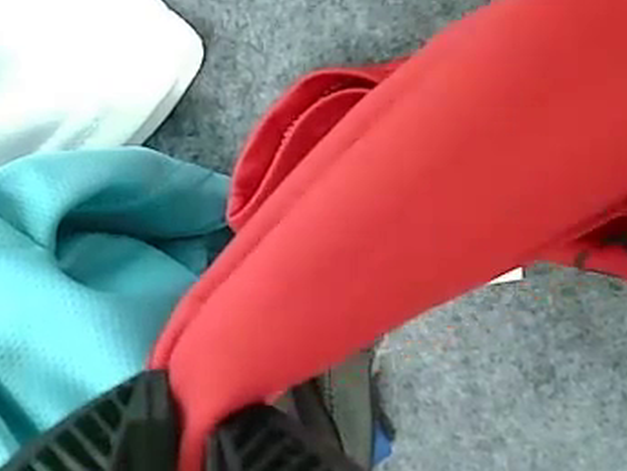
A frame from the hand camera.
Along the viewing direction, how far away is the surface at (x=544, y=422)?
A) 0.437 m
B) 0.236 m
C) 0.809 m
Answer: B) 0.236 m
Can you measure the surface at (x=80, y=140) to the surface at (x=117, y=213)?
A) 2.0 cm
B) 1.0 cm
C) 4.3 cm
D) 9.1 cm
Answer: C) 4.3 cm
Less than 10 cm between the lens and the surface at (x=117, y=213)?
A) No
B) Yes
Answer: A) No
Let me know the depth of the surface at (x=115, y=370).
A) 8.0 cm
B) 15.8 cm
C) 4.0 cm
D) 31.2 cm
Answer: B) 15.8 cm
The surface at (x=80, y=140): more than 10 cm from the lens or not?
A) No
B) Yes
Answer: B) Yes
